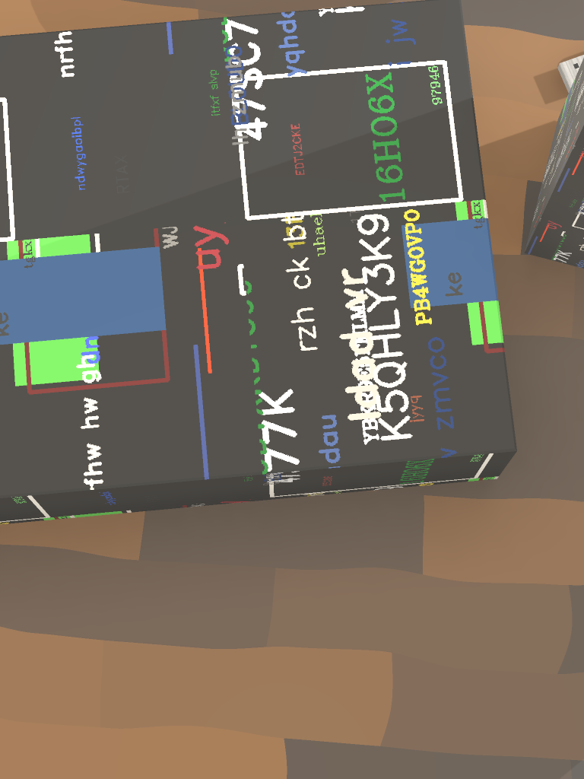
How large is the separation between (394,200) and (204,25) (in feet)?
0.30

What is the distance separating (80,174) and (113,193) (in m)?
0.01

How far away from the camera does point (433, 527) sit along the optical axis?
0.62 metres

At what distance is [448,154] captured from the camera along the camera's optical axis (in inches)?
23.35

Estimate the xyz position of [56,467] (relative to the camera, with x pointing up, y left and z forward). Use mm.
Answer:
(-26, 78, 568)

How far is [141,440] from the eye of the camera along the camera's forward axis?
570mm

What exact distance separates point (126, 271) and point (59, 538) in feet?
0.34

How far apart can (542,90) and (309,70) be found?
0.11 meters

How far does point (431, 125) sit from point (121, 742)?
0.793ft

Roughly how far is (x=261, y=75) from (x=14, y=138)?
0.292 feet

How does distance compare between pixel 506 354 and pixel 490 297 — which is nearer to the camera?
pixel 490 297

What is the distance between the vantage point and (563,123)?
0.62m

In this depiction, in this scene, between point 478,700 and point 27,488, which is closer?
point 27,488

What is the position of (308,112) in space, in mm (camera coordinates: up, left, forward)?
(96, -6, 596)

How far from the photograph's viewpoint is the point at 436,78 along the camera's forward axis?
0.60 metres

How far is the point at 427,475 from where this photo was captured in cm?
60.3

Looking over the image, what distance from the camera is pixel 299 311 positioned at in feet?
1.90

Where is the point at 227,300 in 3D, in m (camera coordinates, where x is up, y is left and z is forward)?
(0.030, 0.022, 0.581)

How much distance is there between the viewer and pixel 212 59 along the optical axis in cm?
60.0

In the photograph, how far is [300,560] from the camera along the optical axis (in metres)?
0.62
